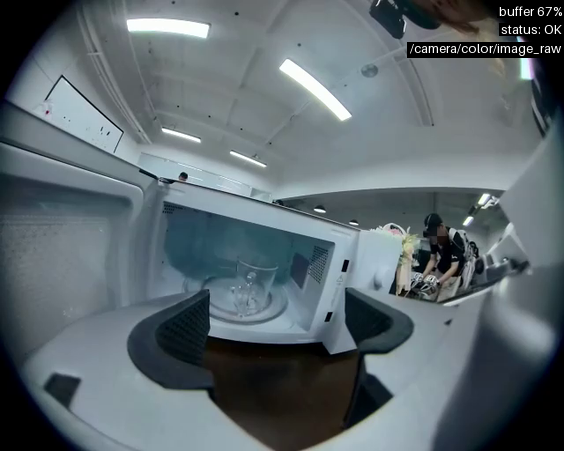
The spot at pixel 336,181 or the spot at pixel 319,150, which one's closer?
spot at pixel 336,181
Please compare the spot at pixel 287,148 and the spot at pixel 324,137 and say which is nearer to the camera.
spot at pixel 324,137
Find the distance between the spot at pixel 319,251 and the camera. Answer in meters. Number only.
0.26
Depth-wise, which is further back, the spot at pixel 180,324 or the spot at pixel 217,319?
spot at pixel 217,319
